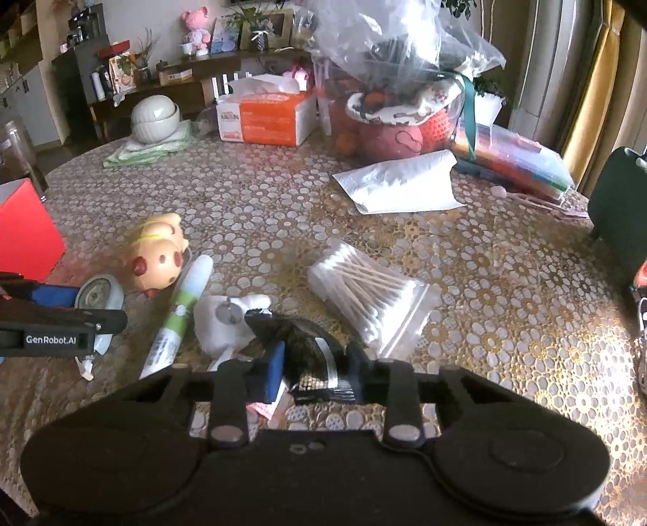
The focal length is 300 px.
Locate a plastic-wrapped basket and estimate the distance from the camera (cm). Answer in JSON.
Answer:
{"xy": [400, 105], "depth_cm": 30.7}

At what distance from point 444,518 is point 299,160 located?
0.401 meters

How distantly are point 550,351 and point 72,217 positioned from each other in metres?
0.590

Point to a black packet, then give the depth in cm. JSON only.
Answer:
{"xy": [311, 348], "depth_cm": 13.3}

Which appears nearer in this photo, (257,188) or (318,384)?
(318,384)

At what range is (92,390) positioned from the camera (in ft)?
0.573

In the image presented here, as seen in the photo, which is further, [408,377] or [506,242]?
[506,242]

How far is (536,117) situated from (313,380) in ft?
5.370

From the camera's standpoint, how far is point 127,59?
4.879 ft

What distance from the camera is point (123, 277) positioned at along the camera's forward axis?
0.251 meters

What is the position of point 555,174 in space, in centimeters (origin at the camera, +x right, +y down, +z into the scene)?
(33.7, -14.4, 30.9)

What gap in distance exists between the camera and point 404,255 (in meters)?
0.268

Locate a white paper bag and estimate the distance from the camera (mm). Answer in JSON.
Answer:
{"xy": [400, 184], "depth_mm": 310}

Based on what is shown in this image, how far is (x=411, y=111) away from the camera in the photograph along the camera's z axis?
29.9 centimetres

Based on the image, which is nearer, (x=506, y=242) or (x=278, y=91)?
(x=506, y=242)

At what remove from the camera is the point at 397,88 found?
0.976ft

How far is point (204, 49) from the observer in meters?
1.460

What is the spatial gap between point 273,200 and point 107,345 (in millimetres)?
223

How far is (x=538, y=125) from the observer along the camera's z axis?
104.9cm

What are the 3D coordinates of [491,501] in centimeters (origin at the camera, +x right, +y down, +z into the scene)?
(2.9, 3.7, 3.3)
